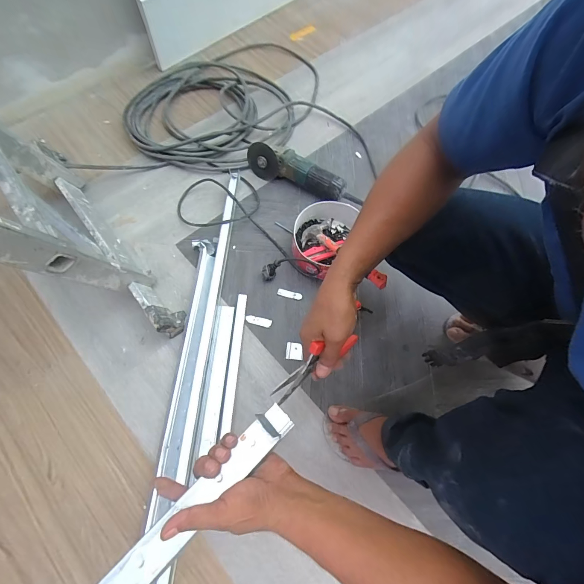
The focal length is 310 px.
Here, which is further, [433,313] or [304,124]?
[304,124]

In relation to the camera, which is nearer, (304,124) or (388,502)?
(388,502)

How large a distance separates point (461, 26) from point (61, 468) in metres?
1.906

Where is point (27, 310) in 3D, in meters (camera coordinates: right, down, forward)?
(-0.573, 0.039, 0.661)

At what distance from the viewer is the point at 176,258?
2.419 feet

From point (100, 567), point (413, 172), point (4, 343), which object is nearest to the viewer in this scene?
point (413, 172)

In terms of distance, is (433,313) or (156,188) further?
(156,188)

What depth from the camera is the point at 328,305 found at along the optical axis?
0.399 meters

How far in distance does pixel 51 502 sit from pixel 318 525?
1.750 ft

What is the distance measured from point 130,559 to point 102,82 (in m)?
1.118

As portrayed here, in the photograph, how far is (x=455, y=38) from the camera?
1.237m

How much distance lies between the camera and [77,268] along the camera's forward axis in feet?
1.656

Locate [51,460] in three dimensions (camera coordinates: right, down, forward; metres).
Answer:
(-0.449, 0.316, 0.569)

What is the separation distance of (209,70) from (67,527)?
1179 mm

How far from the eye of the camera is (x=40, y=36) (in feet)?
2.650

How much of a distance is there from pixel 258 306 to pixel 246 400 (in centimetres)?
20.4

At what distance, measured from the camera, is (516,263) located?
0.510 meters

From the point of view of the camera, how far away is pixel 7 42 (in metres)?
0.777

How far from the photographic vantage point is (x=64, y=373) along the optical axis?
629mm

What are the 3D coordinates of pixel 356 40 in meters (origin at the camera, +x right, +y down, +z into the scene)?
(0.228, -0.885, 1.094)

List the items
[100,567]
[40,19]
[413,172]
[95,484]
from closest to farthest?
[413,172] < [100,567] < [95,484] < [40,19]

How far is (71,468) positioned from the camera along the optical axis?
0.568 meters

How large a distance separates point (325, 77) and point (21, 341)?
3.779 ft
